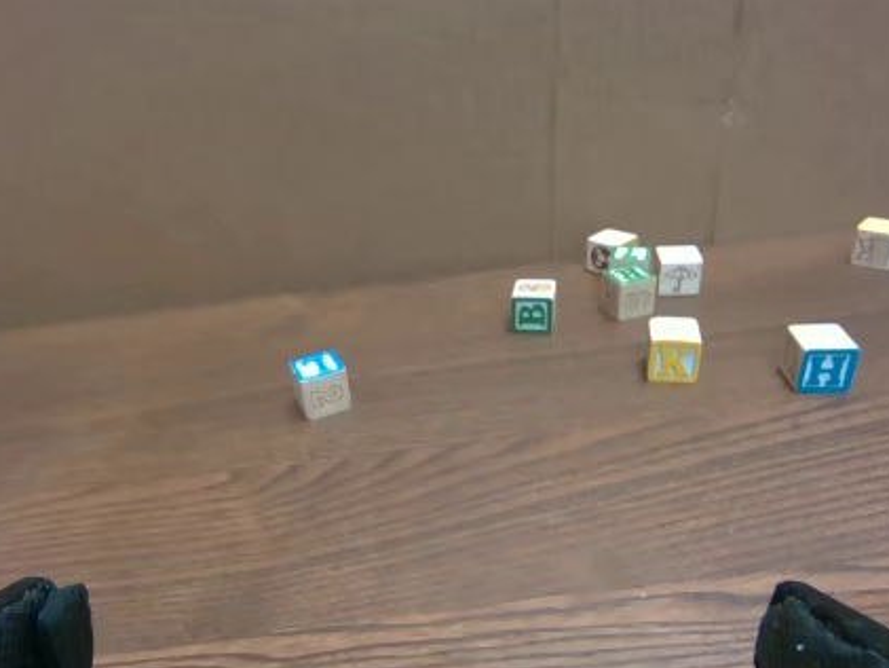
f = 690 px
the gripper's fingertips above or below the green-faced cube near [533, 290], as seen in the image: Below
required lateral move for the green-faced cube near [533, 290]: Right
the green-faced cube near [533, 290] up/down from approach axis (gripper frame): 93 mm down
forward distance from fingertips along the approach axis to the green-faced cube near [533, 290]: 411 mm
